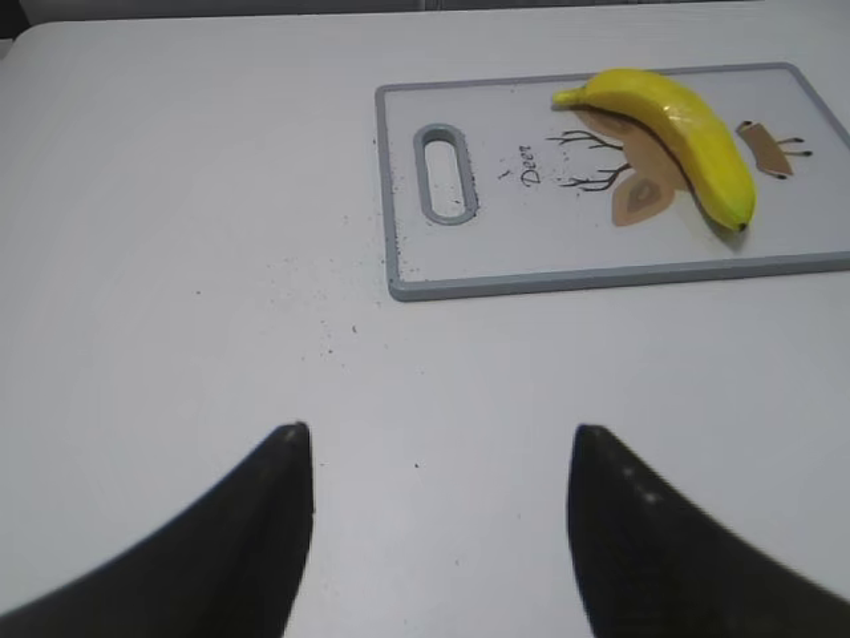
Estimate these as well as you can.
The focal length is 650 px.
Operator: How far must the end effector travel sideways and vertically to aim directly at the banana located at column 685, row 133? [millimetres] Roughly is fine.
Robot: 174 mm to the right and 21 mm up.
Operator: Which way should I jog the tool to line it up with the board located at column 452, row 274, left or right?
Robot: Right.
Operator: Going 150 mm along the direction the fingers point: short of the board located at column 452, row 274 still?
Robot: Yep.
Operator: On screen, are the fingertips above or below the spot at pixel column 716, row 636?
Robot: Above.
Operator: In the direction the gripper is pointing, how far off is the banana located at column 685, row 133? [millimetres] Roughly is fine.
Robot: 366 mm.
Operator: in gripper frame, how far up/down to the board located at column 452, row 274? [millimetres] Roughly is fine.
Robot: 59 mm down.
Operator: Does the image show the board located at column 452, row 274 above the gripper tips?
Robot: Yep.
